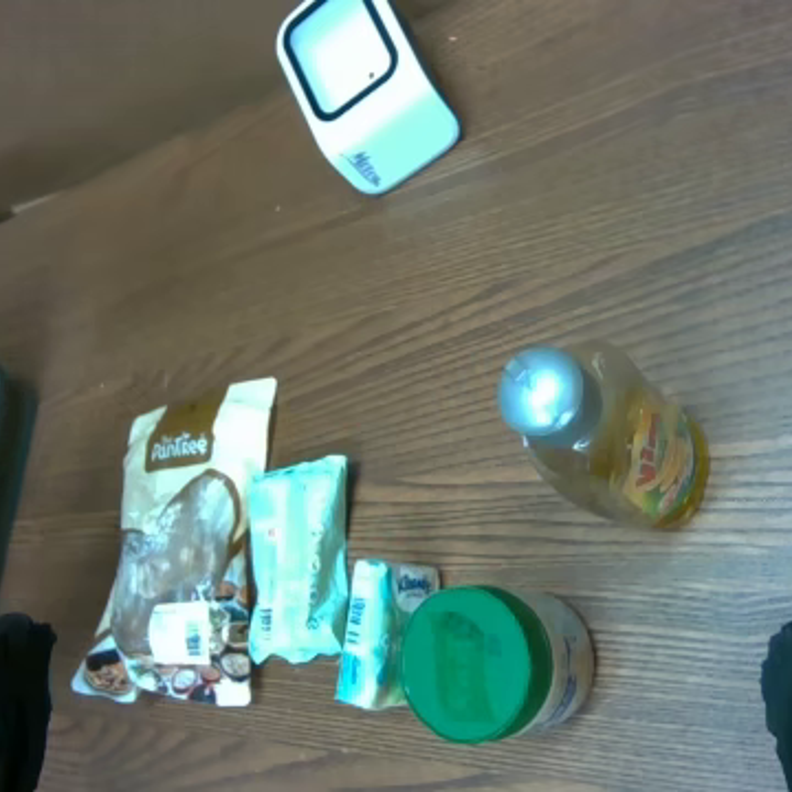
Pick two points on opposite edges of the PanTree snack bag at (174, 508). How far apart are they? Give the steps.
Real span ≈ 21.0 cm
Edge pixels: (160, 695), (183, 405)
Apparent span = sqrt((183 - 160)^2 + (695 - 405)^2) = 291 px
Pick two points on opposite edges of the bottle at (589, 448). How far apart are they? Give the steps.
Real span ≈ 5.3 cm
Edge pixels: (555, 485), (650, 385)
Apparent span = sqrt((650 - 555)^2 + (485 - 385)^2) = 138 px
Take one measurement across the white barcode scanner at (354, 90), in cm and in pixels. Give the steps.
Real span ≈ 8.7 cm
Edge pixels: (305, 119), (414, 56)
Apparent span = sqrt((414 - 305)^2 + (119 - 56)^2) = 126 px
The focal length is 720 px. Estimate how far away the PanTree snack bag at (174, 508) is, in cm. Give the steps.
Distance from the camera = focal length * real span / apparent span = 720 * 21.0 / 291 = 52.0 cm
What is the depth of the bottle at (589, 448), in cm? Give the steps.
Distance from the camera = focal length * real span / apparent span = 720 * 5.3 / 138 = 27.7 cm
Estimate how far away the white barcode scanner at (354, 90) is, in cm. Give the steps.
Distance from the camera = focal length * real span / apparent span = 720 * 8.7 / 126 = 49.7 cm
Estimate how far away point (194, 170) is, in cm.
68.3
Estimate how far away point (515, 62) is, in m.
0.50
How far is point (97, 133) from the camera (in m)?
0.76
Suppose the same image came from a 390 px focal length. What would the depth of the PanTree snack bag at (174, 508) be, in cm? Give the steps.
Distance from the camera = focal length * real span / apparent span = 390 * 21.0 / 291 = 28.1 cm
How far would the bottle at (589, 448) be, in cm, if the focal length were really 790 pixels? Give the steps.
Distance from the camera = focal length * real span / apparent span = 790 * 5.3 / 138 = 30.3 cm
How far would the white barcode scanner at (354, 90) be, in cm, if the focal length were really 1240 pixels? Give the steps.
Distance from the camera = focal length * real span / apparent span = 1240 * 8.7 / 126 = 85.6 cm
